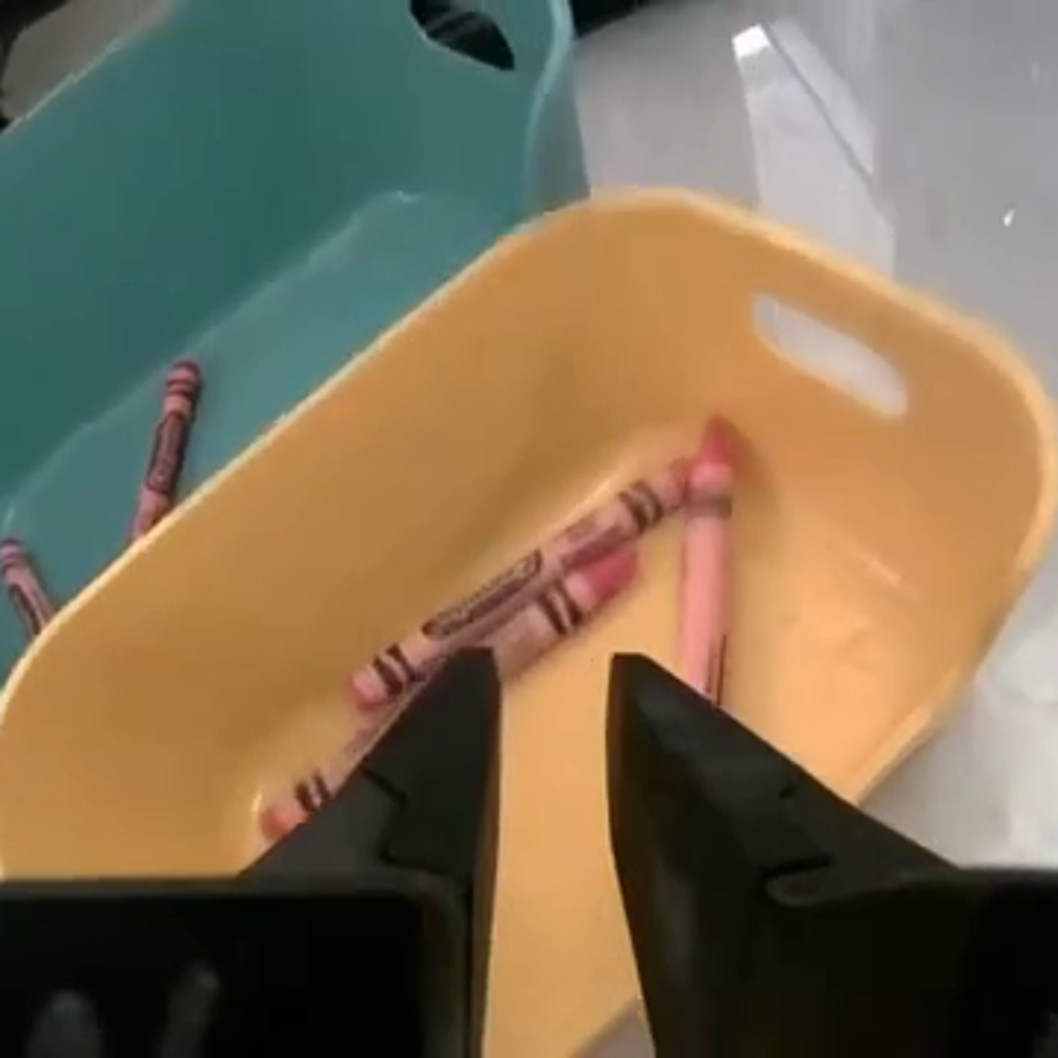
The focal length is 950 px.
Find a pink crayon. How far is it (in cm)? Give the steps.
Location: (609, 527)
Endpoints: (352, 699), (687, 474)
Apparent span = sqrt((687 - 352)^2 + (699 - 474)^2) = 404 px
Real span: about 8.2 cm
Distance from the camera = focal length * real span / apparent span = 950 * 8.2 / 404 = 19.3 cm
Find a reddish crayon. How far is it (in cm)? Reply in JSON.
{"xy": [715, 471], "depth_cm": 18.5}
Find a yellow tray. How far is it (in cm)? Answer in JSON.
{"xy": [551, 380], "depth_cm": 19.1}
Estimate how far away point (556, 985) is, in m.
0.159
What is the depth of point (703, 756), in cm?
7.5
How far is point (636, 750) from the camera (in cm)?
8.3
